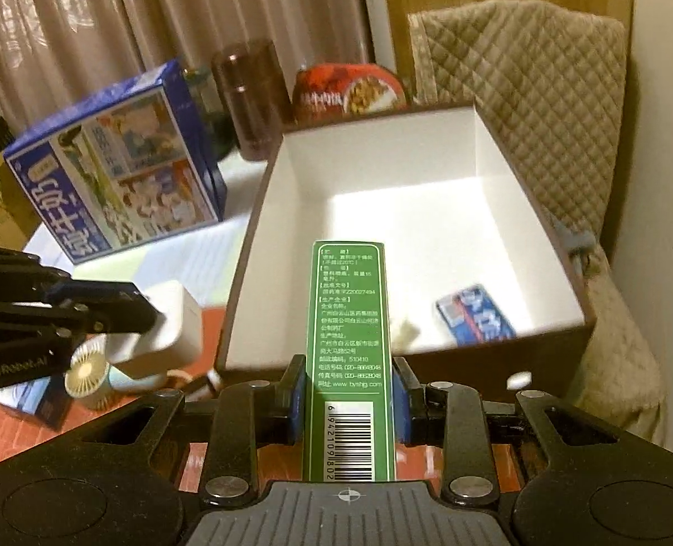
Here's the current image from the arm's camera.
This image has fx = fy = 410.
**Of the two, the blue milk carton box at (127,160) and the white power adapter at (166,327), which is closest to the camera?**
the white power adapter

**please estimate depth for the spot at (49,91)
(in mm)**
1420 mm

**Which one is closer to the lens, the small fan at (91,378) or the red meal tub at (350,91), in this image?**
the small fan

**What's the camera depth reading for the spot at (282,234)? (in mm)**
443 mm

**Let me know the depth of the brown jar at (250,99). (in mm)**
613 mm

**Tell me the distance from the viewpoint to the spot at (586,449). (in mm)**
60 mm

**Is it the case that the spot at (639,197) is closer to the camera than the spot at (144,214)? Write 1 for yes and 0 for no.**
0

